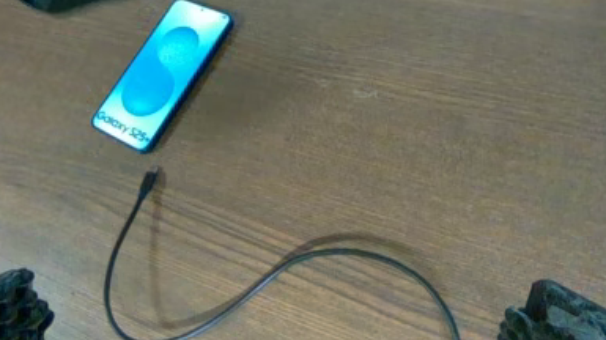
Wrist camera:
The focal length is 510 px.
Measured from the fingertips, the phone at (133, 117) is 0.41 m away.
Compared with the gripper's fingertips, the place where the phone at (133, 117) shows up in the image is higher.
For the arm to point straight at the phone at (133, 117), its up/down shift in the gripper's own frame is 0.13 m down.
